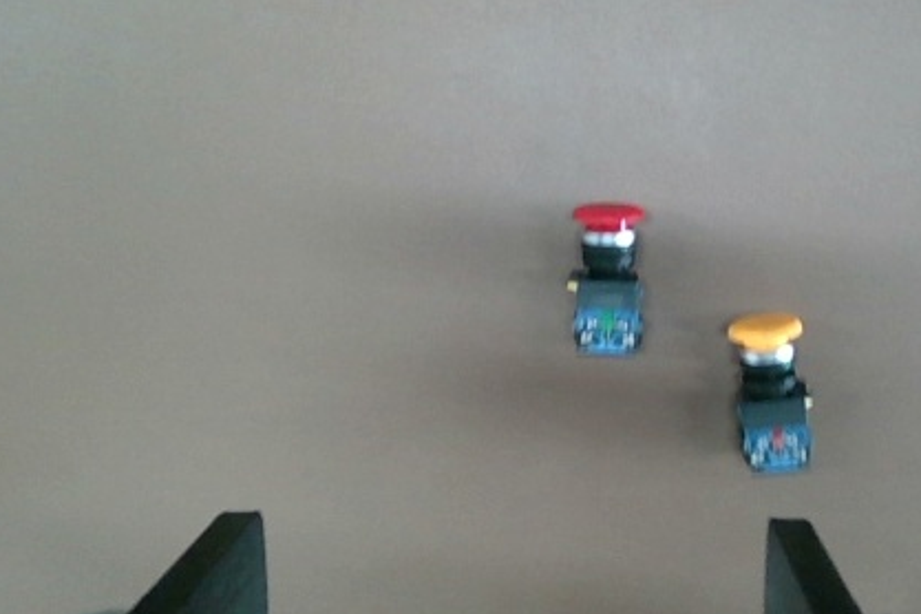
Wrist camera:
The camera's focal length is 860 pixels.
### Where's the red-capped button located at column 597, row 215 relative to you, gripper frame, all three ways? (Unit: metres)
It needs 0.023 meters to the right, 0.034 meters up and 0.289 meters forward.

